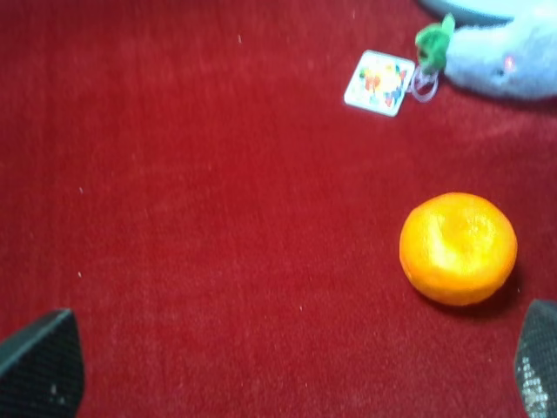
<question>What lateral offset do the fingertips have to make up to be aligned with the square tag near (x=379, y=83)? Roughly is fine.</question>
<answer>Maybe 8 centimetres to the right.</answer>
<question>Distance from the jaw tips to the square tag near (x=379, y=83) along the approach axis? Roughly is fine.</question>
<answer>It's 37 centimetres.</answer>
